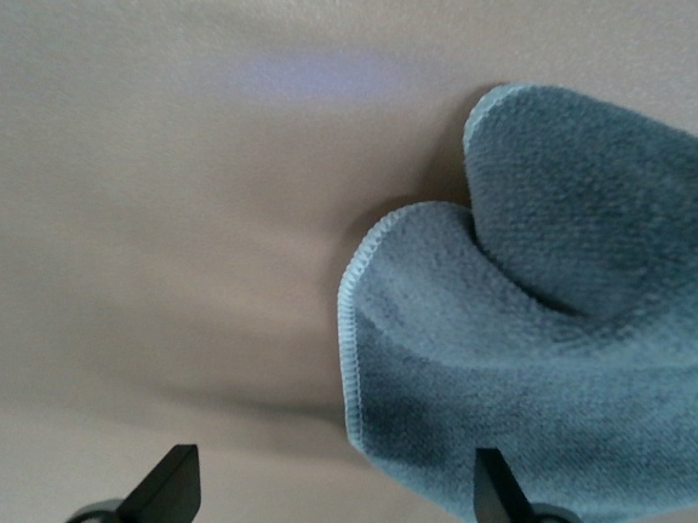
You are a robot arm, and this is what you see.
Quick sanity check: is the towel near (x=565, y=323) closer than 200 mm to the end effector tips?
yep
